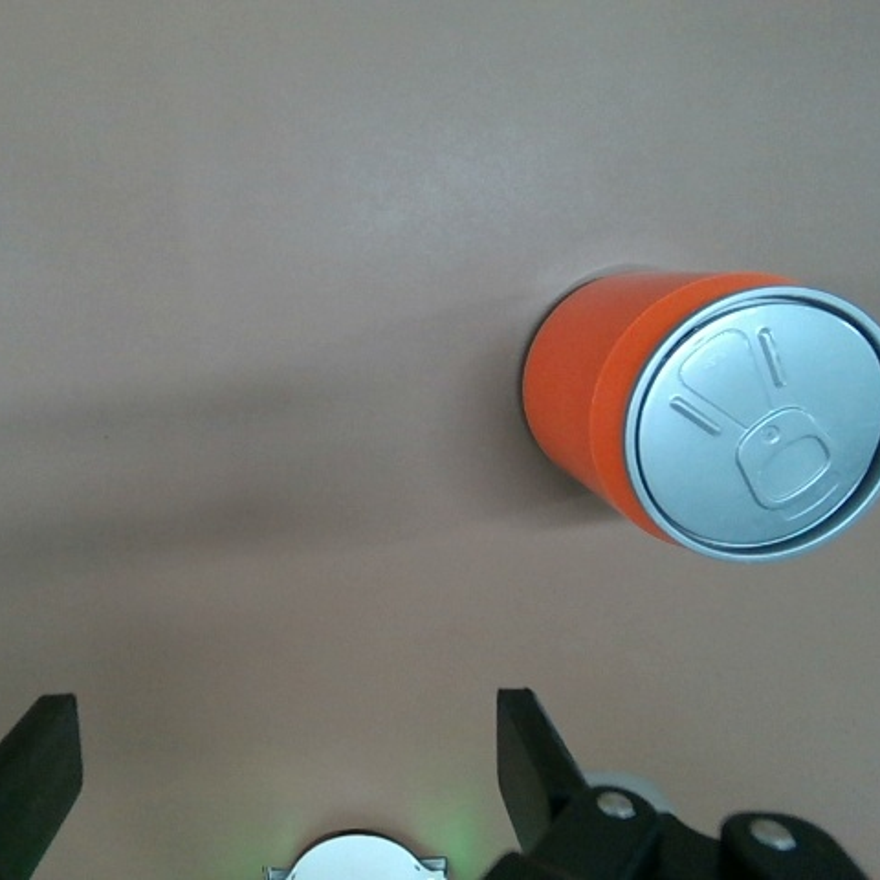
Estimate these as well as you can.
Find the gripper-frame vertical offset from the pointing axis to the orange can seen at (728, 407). 2.0 in up.
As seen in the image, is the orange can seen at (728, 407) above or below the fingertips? Above.
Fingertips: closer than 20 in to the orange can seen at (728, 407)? Yes.
